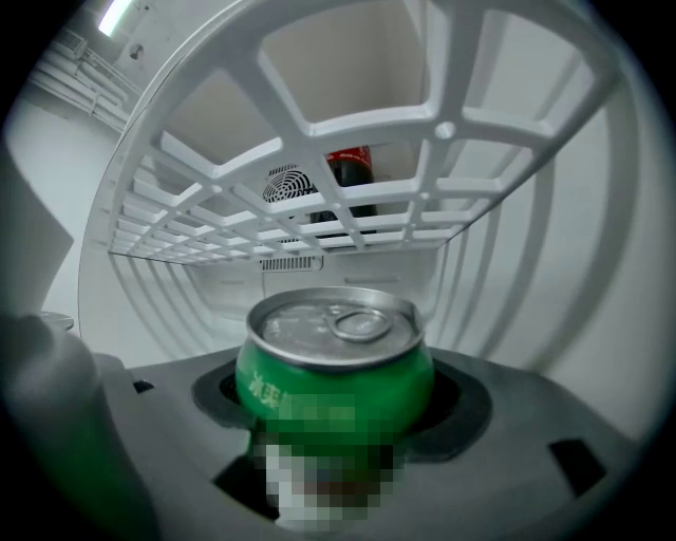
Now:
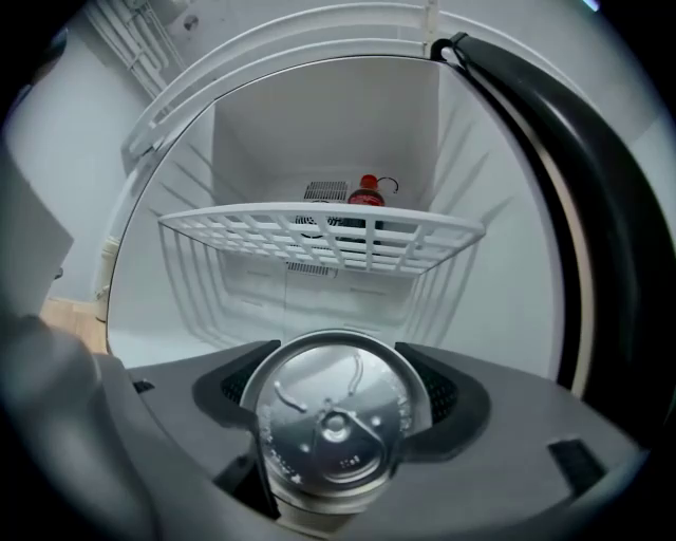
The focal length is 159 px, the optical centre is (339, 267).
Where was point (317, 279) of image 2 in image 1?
[299, 275]
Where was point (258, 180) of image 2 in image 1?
hidden
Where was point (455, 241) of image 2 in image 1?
[535, 127]
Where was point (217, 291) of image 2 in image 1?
[195, 311]
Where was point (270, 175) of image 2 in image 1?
hidden
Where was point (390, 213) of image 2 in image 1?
moved
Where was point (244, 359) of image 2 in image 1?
on the gripper
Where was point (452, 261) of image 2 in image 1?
[534, 187]
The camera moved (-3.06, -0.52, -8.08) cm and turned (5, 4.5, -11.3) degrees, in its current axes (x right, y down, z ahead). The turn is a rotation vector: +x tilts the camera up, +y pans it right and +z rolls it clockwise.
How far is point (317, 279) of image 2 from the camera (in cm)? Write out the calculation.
Match in image 1: (299, 275)
Lens distortion: small
Without the rotation = (299, 275) rotated by (-5, -4.5, 11.3) degrees = (283, 280)
Shift in x = 283 − 317 = -34 px
Pixels from centre = 283 − 339 = -56 px
Depth = (focal length × move right − pixels from centre × move ahead) ÷ shift = (159 × (-3.06) − (-56) × (-8.08)) ÷ (-34) = (-486.54 − 452.48) ÷ (-34) = -939.02 ÷ (-34) = 27.6 cm
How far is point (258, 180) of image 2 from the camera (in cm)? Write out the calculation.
Match in image 1: hidden, so can't triangulate
Estimated depth ≈ 32.4 cm
